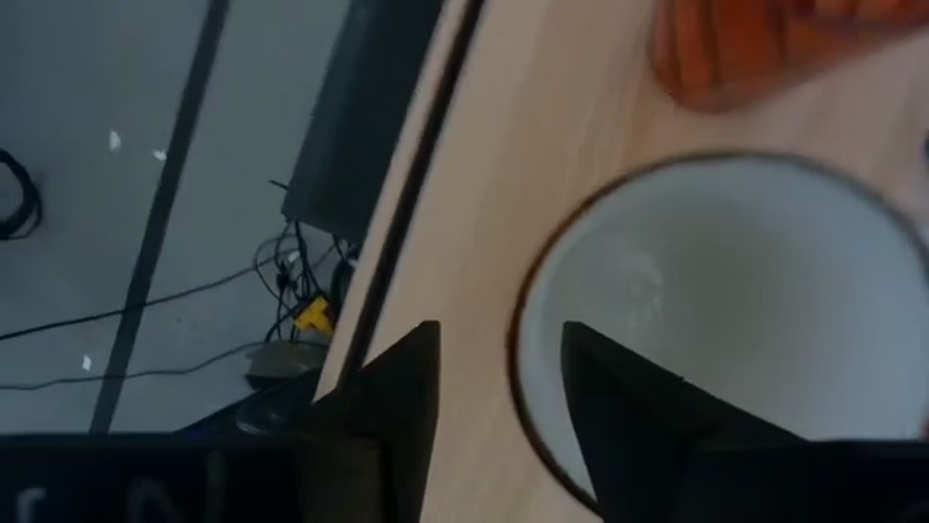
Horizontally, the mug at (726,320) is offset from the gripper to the right.
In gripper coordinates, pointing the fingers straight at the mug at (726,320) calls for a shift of 102mm to the right and 36mm down.
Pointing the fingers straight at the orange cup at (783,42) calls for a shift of 71mm to the right and 68mm up.
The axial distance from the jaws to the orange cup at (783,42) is 36mm.
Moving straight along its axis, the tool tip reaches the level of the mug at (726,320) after 87mm.
